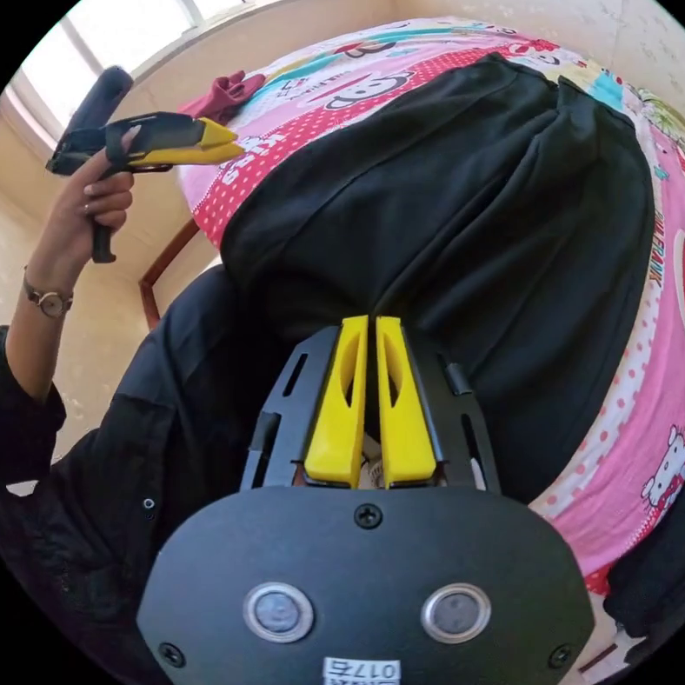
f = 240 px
Q: Estimate how far from the lens point (x=198, y=170) is. Roughly is fine. Tell me briefly.
A: Approximately 342 millimeters.
Q: What's the length of the vector from point (x=258, y=189) to point (x=540, y=442)? Roughly is fine. Tell me briefly.
A: They're about 364 millimeters apart.
Q: Can you estimate how far point (x=242, y=378) is from point (x=271, y=182)? Roughly is fine. Tell me briefly.
A: About 247 millimeters, straight-line.
Q: Not the pixel distance, the real one: how far is point (x=198, y=170) from point (x=383, y=503)? Roughly is fine. Tell me briefly.
A: The distance is about 538 millimeters.
Q: how far away is point (x=258, y=189) from the camera in this shot
Roughly is fine. Tell me briefly.
A: 241 millimeters from the camera.
Q: I'd like the distance from the camera to point (x=386, y=497). Roughly is fine. Tell me briefly.
A: Looks like 49 millimeters.
Q: Let me know the depth of point (x=540, y=442). Roughly is fine. Tell me briefly.
A: Point (x=540, y=442) sits about 129 millimeters away.
Q: Estimate depth: point (x=383, y=503). Roughly is fine. Tell me briefly.
A: Roughly 48 millimeters.
